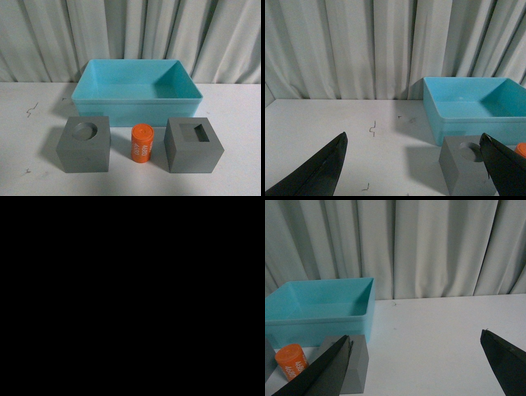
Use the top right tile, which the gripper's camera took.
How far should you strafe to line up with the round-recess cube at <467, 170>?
11.8 centimeters to the right.
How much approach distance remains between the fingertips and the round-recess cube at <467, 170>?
Approximately 10.7 centimeters.
